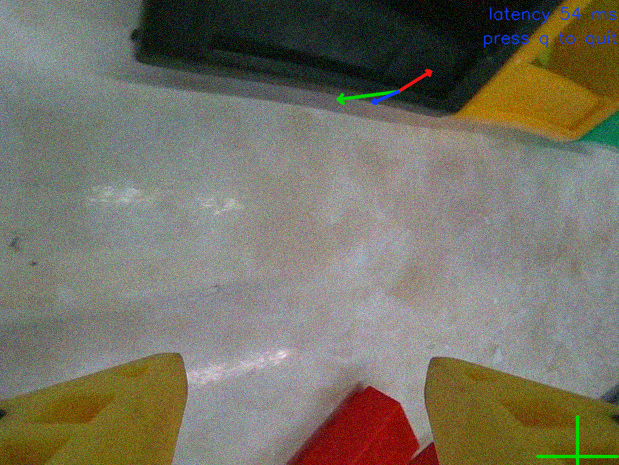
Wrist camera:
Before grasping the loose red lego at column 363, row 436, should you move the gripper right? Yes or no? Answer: yes
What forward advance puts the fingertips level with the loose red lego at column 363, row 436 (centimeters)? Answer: 3.6
